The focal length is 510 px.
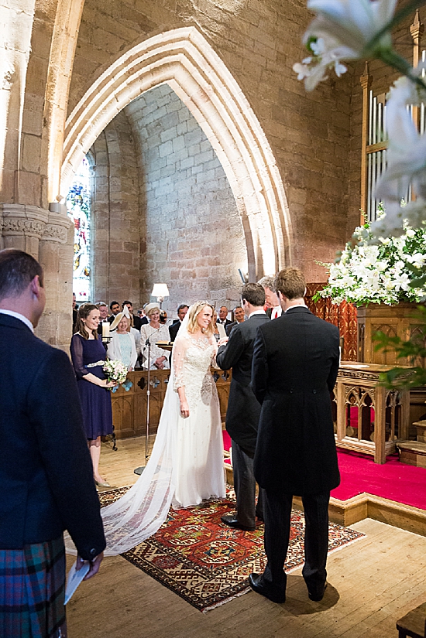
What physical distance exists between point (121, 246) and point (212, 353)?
357 inches

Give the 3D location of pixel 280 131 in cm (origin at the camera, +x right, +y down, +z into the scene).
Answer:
(109, -303, 828)

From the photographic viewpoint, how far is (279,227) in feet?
27.4

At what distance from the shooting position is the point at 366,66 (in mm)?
6562

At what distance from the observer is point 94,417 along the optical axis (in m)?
4.28

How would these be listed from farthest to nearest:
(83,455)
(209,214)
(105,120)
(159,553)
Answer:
1. (209,214)
2. (105,120)
3. (159,553)
4. (83,455)

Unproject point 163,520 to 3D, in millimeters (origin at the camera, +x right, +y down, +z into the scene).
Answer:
(-330, 1352, 3443)

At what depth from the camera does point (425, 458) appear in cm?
434

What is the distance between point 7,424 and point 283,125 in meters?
7.93

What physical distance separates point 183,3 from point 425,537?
694 centimetres

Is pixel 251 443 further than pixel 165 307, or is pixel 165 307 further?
pixel 165 307

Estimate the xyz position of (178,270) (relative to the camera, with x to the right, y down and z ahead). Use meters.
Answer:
(-0.79, -1.12, 11.73)

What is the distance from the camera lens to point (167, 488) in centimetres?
370

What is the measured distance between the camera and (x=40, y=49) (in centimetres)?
460

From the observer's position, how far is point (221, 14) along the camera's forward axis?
24.0ft

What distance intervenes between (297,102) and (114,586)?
792 cm

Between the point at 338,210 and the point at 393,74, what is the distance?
2.56m

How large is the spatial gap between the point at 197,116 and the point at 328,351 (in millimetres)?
6402

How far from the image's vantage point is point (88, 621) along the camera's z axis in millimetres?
2410

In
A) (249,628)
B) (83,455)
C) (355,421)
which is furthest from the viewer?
(355,421)

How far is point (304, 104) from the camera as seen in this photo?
8.65 m

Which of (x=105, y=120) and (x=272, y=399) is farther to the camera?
(x=105, y=120)

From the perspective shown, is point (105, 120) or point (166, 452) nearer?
point (166, 452)
